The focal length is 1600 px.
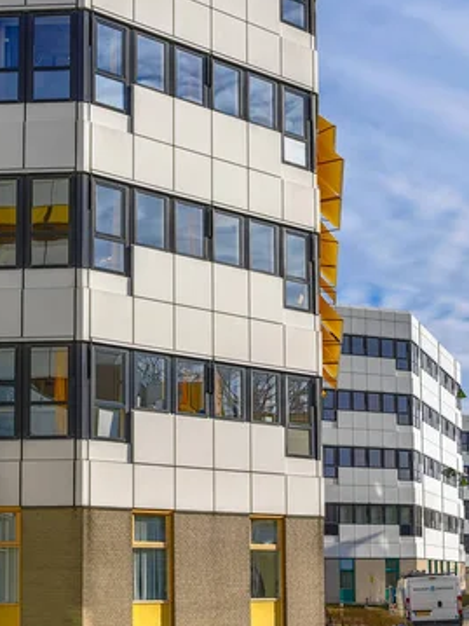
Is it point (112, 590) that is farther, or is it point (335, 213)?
point (335, 213)

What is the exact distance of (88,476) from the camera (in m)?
36.0

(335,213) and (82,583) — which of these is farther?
(335,213)

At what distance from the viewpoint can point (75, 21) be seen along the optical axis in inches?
1468

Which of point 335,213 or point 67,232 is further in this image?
point 335,213

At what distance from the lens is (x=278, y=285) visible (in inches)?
1646

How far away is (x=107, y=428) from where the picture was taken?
36.8 metres

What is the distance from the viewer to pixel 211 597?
38.8m

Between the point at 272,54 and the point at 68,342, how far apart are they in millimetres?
10900

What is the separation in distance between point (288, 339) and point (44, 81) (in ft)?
31.7

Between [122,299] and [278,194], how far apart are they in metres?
6.60

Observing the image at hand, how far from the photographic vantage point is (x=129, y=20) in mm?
38480

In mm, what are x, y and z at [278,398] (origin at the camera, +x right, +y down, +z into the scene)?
(1127, 2204, 41587)

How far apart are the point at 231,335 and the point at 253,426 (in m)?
2.38

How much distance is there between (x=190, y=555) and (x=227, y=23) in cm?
1355

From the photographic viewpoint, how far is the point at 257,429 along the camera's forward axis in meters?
40.7

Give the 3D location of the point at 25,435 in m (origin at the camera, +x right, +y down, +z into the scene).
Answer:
(-4.67, 2.72, 36.05)

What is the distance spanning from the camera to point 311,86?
143 feet

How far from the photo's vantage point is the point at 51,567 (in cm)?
3556

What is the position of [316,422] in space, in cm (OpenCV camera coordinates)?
(217, 291, 4270)

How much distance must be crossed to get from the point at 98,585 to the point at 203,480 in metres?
4.47
